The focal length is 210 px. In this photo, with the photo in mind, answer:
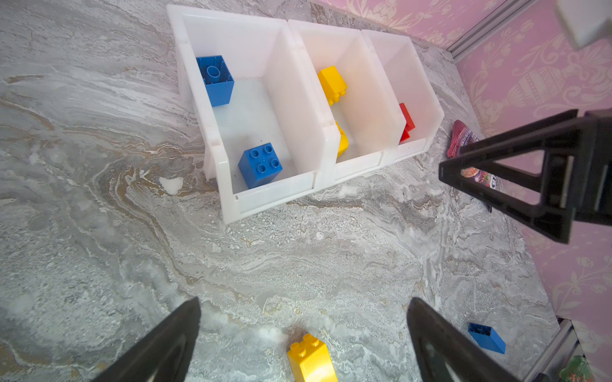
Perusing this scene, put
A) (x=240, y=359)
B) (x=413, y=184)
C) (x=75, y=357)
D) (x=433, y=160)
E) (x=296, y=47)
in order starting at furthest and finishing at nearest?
(x=433, y=160), (x=413, y=184), (x=296, y=47), (x=240, y=359), (x=75, y=357)

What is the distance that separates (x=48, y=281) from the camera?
165 mm

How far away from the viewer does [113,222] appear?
0.192 metres

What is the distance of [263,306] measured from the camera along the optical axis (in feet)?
0.747

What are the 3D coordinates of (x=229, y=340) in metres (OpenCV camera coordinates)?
(-0.072, 0.138, 0.206)

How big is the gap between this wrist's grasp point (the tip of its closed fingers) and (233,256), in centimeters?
15.4

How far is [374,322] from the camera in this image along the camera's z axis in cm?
28.1

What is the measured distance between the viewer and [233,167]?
25.2 centimetres

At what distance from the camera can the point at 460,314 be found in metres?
0.355

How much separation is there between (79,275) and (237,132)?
0.189 metres

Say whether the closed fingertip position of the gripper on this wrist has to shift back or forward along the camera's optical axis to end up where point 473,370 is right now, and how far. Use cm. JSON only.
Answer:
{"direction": "back", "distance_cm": 3.5}

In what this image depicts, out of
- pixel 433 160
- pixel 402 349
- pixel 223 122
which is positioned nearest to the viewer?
pixel 223 122

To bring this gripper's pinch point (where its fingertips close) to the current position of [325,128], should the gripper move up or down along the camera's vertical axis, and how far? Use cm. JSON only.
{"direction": "up", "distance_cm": 10.9}

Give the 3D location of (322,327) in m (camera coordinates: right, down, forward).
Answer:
(0.022, 0.153, 0.249)

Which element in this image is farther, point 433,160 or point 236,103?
point 433,160

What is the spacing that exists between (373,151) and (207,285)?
26.9cm

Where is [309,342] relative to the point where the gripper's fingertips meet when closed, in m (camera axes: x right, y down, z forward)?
(0.007, 0.097, 0.125)

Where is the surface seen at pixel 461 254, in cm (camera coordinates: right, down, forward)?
(29.4, 11.7, 39.9)

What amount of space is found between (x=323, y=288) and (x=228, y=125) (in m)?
0.220

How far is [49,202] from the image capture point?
0.580 feet

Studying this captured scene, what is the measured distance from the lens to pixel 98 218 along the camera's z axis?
188mm

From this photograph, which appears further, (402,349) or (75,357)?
(402,349)

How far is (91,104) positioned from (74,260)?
0.137m

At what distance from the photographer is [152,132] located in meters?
0.225

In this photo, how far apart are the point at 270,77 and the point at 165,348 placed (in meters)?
0.283

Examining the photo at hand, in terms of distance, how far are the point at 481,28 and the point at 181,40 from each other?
0.783 m
